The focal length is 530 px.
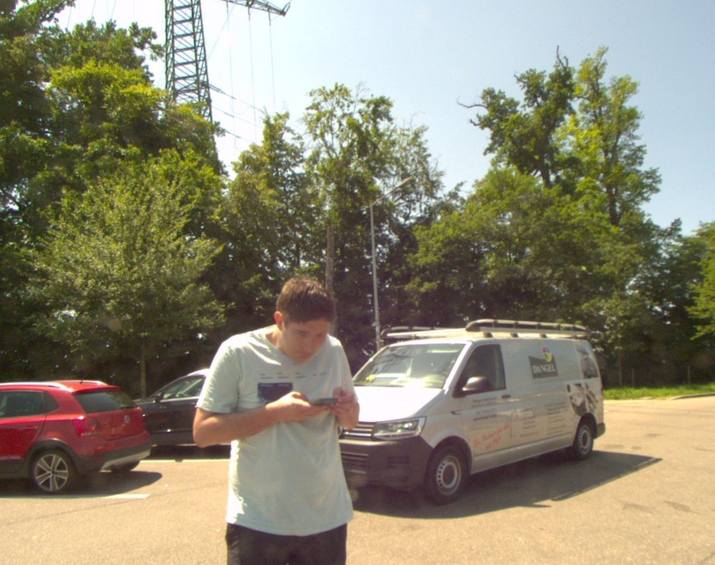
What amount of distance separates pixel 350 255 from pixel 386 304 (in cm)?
328

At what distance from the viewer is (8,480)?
6.71 m

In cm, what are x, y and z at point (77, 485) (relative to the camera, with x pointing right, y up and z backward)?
(-358, -261, -661)

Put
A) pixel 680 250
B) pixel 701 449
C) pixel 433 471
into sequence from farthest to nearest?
pixel 680 250 > pixel 701 449 > pixel 433 471

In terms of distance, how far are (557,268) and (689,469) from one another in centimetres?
2064

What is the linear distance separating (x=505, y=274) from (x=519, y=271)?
2210 mm

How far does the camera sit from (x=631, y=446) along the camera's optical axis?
9.58 metres

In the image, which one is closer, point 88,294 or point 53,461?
point 53,461

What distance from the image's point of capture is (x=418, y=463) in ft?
17.2

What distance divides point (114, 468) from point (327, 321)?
20.2m

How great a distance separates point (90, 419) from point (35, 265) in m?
16.0

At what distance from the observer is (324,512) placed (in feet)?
6.15

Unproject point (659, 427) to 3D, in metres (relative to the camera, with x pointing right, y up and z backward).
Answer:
(7.38, -3.51, -12.25)

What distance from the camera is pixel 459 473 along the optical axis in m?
5.70

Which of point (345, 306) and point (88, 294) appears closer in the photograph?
point (88, 294)

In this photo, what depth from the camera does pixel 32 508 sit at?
21.7 feet

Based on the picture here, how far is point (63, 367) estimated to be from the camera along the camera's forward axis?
21.3 m

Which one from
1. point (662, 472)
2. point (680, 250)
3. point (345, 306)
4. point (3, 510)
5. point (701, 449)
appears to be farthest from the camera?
point (680, 250)

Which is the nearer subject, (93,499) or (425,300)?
(93,499)

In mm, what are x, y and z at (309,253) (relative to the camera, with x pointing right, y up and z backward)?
(-2483, 1449, -29447)

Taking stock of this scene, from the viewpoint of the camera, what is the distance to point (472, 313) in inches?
1093

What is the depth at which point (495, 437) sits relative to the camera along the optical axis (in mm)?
6127

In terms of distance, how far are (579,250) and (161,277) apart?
21438 mm
